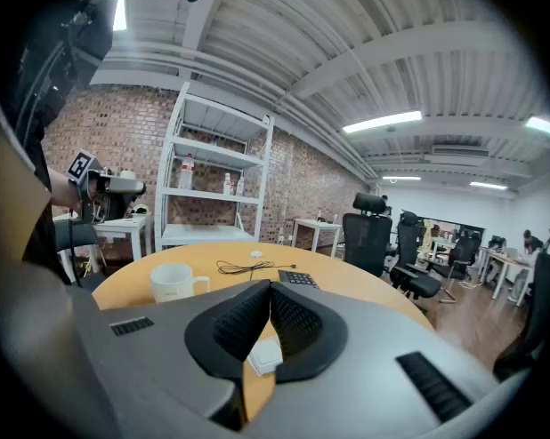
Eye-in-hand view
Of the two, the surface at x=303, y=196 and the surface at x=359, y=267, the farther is the surface at x=303, y=196.
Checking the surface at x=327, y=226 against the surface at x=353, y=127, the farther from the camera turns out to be the surface at x=327, y=226.
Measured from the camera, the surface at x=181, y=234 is 1114 millimeters away.
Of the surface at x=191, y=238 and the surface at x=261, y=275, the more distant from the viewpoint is the surface at x=191, y=238.
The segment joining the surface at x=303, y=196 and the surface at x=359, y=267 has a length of 1790 millimeters.
